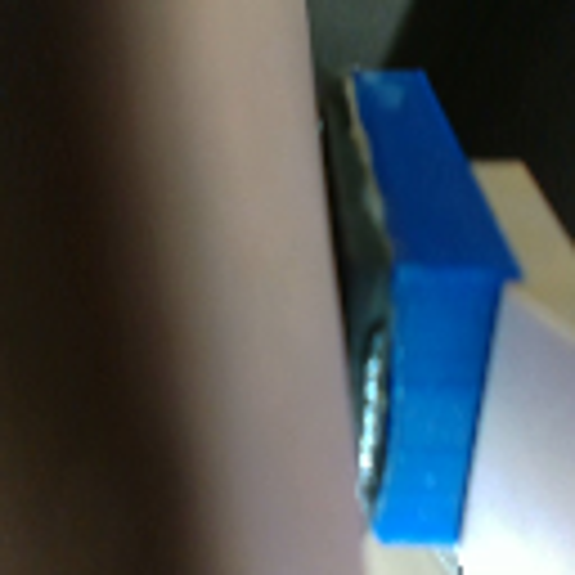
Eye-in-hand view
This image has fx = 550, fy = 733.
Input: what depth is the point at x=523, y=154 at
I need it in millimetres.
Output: About 376 mm.
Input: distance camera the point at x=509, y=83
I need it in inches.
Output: Approximately 14.5 in.
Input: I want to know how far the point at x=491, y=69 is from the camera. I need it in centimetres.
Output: Its depth is about 36.8 cm.
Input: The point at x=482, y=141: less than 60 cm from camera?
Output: Yes.
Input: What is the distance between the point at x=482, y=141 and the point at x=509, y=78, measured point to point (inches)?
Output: Around 1.3 in, point to point.
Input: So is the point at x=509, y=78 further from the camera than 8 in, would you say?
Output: Yes.
